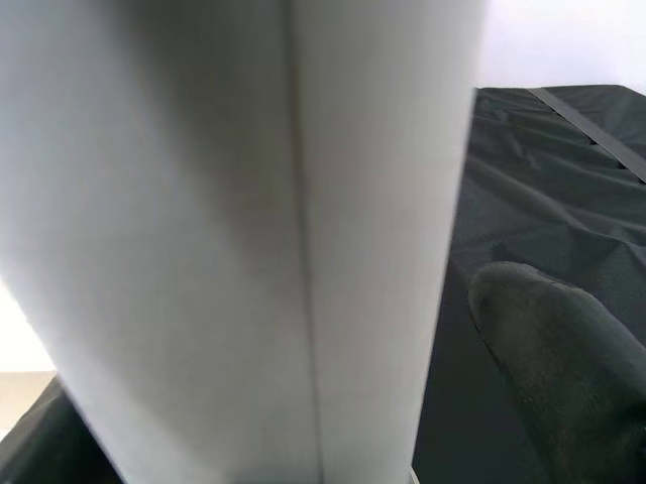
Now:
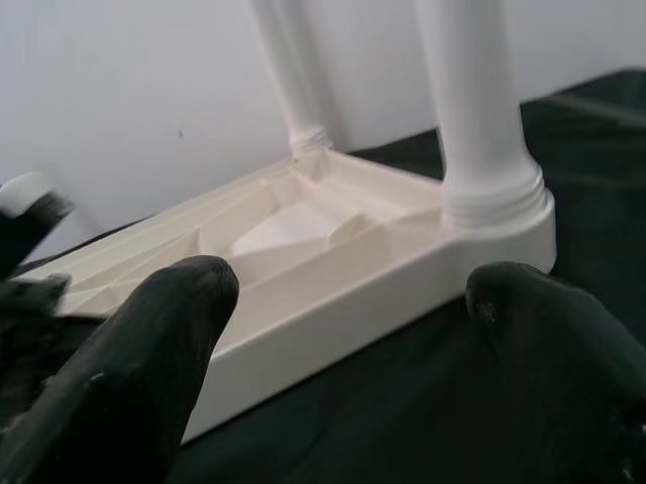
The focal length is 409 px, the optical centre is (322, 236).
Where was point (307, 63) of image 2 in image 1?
out of view
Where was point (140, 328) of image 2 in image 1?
on the gripper
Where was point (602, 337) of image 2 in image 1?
on the gripper
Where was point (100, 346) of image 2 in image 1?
on the gripper
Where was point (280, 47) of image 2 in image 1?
out of view
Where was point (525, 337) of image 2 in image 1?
on the gripper
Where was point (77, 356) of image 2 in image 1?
on the gripper
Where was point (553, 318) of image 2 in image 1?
on the gripper
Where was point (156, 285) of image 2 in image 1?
on the gripper
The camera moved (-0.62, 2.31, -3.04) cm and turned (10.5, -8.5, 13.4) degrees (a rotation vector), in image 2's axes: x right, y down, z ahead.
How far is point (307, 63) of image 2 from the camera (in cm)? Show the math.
Same point in image 1: out of view, so can't triangulate
Estimated depth ≈ 49.9 cm
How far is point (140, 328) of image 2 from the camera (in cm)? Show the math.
Same point in image 1: it moves with the camera, so can't triangulate
Estimated depth ≈ 6.3 cm
